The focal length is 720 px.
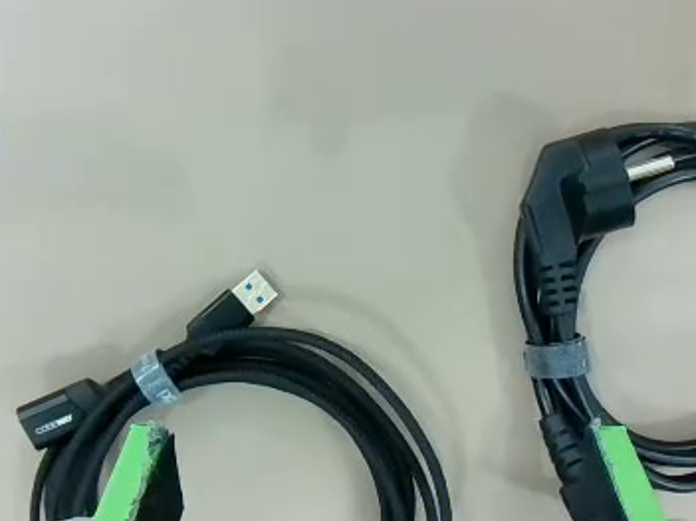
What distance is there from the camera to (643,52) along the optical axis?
0.264m

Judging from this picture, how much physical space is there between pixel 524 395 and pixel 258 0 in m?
0.181

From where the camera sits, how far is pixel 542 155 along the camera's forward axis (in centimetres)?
24.0

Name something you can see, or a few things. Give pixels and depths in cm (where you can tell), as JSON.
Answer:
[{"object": "USB cable", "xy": [262, 498]}, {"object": "power plug", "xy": [581, 187], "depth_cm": 22.8}]

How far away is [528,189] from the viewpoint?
0.240 m

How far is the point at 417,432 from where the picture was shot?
25.3 cm

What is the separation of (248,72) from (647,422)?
0.210 metres

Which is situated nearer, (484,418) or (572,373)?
(572,373)

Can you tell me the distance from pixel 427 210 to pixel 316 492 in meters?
0.115

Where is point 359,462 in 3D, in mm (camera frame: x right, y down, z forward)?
(4, 77, 266)

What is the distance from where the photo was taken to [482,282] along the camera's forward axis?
0.265 metres

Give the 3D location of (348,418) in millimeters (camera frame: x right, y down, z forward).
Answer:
(0, 57, 253)

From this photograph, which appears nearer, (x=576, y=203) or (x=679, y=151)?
(x=576, y=203)

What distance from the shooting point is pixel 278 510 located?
0.870 feet

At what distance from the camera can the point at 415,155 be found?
26.1 centimetres

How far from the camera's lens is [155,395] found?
240 millimetres

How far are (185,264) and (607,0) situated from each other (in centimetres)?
19.5
